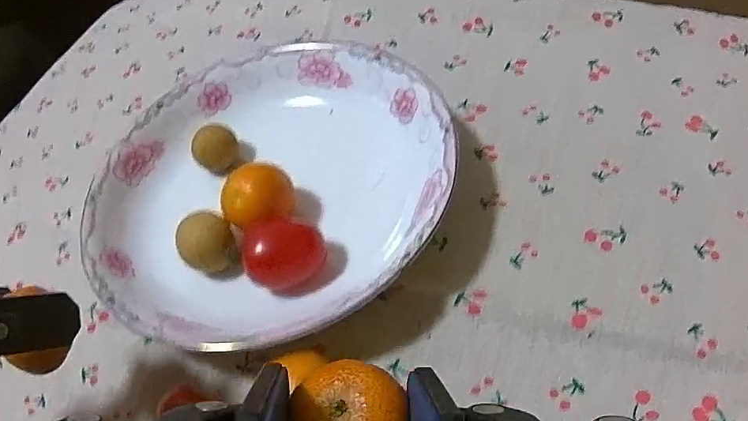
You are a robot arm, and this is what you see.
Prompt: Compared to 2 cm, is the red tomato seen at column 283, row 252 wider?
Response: Yes

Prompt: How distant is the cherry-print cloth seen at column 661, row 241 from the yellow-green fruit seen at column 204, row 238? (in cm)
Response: 20.3 cm

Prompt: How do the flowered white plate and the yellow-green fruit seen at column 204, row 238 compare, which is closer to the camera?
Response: The yellow-green fruit

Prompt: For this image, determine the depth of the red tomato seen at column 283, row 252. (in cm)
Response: 24.0 cm

